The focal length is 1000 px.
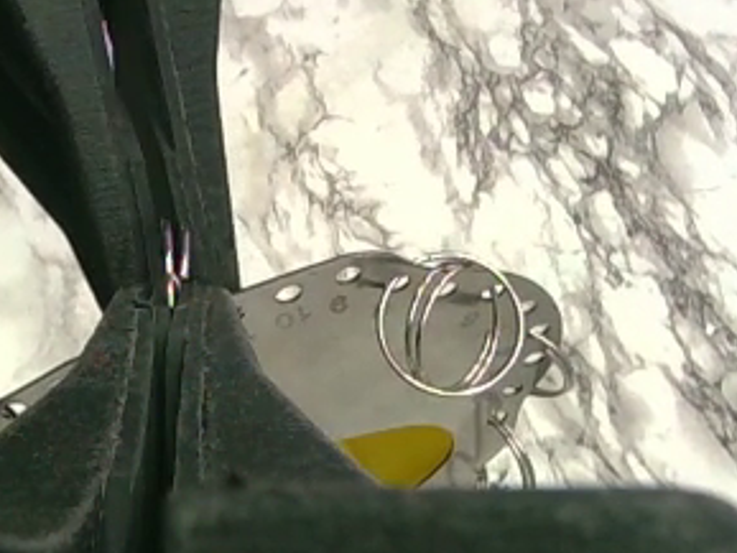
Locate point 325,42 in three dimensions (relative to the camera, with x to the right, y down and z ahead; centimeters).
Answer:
(-2.8, -14.9, 62.7)

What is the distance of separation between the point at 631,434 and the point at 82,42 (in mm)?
452

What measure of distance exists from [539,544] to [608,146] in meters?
0.641

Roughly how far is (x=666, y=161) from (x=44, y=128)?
1.813ft

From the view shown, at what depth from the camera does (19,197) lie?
50.4 centimetres

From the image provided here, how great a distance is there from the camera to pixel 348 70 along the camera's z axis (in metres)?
0.621

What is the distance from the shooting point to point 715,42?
740 millimetres

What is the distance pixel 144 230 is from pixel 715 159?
585mm

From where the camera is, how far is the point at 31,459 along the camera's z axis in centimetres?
8.1

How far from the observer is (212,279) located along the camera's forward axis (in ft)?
0.512

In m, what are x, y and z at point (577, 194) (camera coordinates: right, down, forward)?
(0.124, -0.050, 0.622)

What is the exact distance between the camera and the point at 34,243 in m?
0.493

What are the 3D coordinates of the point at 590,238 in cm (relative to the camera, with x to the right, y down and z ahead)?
(12.7, -2.4, 60.5)

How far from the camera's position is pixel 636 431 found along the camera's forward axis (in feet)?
1.789

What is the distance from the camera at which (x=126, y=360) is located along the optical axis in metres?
0.107

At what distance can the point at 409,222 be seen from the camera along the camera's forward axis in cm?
57.1
